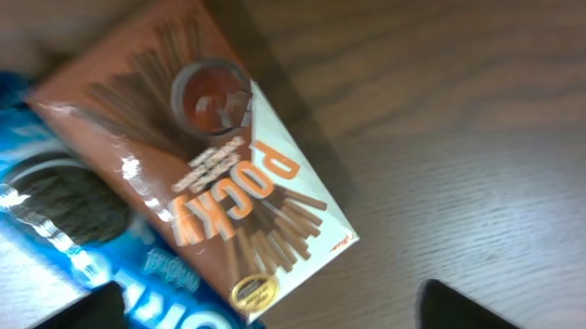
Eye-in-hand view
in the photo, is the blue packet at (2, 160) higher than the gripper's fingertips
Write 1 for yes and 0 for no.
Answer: 1
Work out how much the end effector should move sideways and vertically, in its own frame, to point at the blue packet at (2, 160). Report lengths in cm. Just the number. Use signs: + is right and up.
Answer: (-9.5, 2.5)
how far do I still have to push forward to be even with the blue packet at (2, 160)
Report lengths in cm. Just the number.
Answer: 4.4
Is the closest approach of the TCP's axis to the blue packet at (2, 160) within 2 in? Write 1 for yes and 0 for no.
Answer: 0
